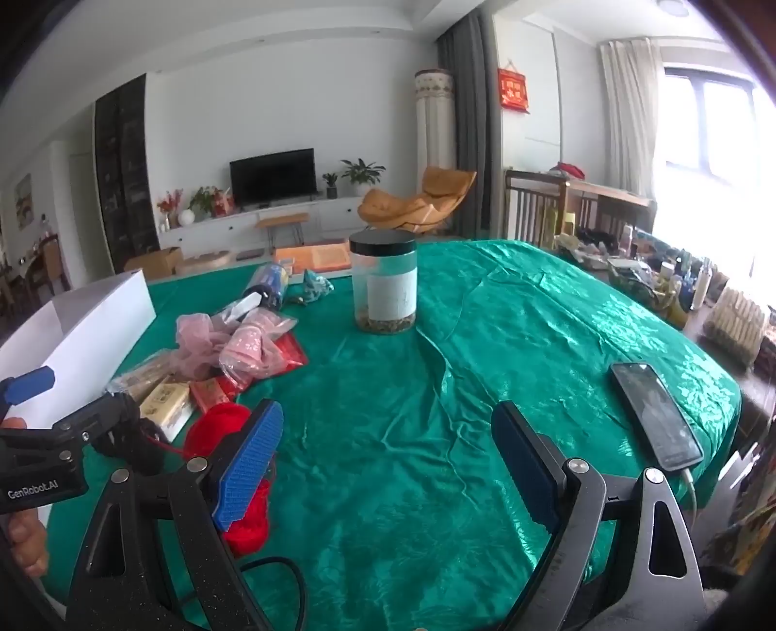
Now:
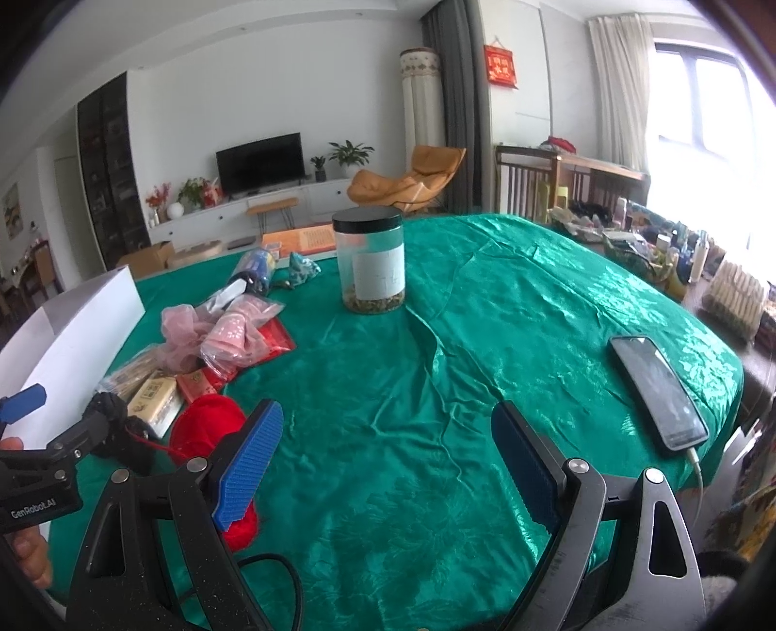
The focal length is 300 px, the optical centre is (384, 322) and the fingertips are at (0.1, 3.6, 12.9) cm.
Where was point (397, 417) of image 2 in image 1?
[406, 434]
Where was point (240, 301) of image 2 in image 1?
[255, 314]
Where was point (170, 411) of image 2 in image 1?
[182, 417]
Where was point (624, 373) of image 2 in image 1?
[623, 398]
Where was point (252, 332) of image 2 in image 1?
[269, 345]
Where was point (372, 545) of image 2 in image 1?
[379, 552]
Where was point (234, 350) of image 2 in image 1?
[251, 362]
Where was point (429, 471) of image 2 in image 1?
[435, 485]
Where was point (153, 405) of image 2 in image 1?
[165, 409]
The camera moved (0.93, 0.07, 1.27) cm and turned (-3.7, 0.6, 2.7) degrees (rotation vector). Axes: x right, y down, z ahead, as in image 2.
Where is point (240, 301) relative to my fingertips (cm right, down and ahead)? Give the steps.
Same point in image 1: (255, 314)
Lens distortion: too large to triangulate
Depth ~ 32.7 cm
Right of the camera ~ -17.0 cm
Down from the camera ~ -2.4 cm
From the fingertips = (right, down, depth) - fingertips = (-17.0, -2.4, 32.7) - (0.1, 3.6, 12.9) = (-17.1, -6.0, 19.8) cm
Between the fingers? no
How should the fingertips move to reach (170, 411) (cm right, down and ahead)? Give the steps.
Same point in image 1: (182, 417)
Lens distortion: too large to triangulate
Depth ~ 22.7 cm
Right of the camera ~ -20.7 cm
Down from the camera ~ 8.7 cm
From the fingertips = (right, down, depth) - fingertips = (-20.7, 8.7, 22.7) - (0.1, 3.6, 12.9) = (-20.8, 5.1, 9.8) cm
Between the fingers? no
